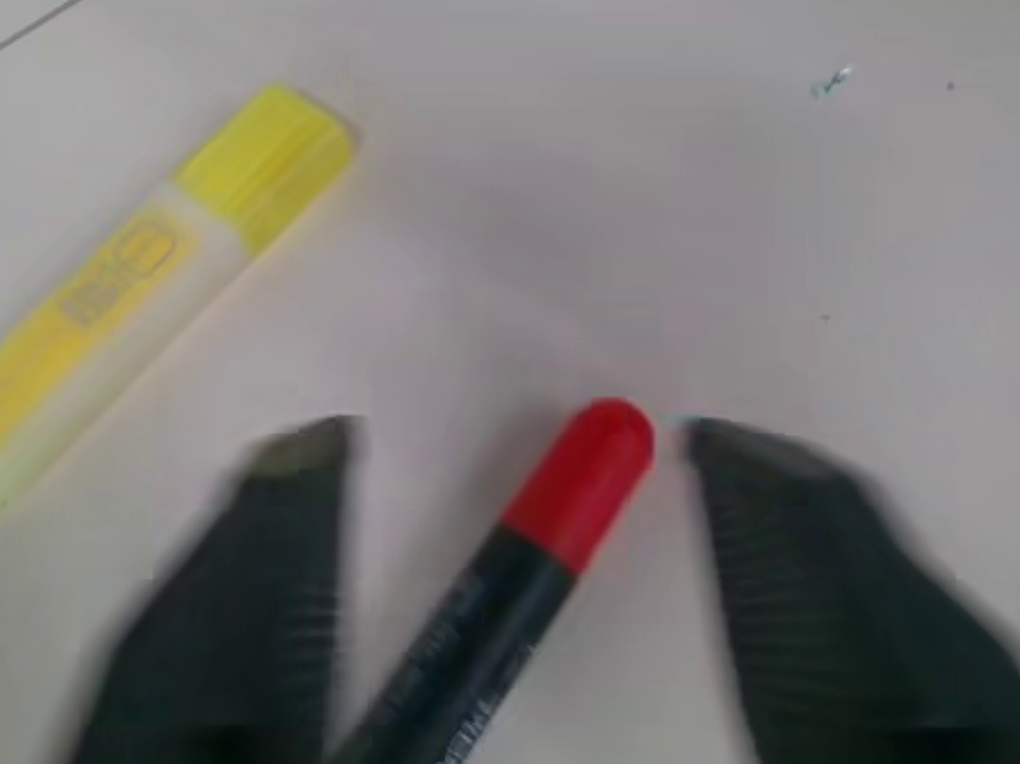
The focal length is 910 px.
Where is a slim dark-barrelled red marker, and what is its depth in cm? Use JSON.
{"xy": [505, 594], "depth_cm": 14.6}
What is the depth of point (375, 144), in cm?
20.2
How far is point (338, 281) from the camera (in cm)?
18.8
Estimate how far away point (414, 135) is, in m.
0.20
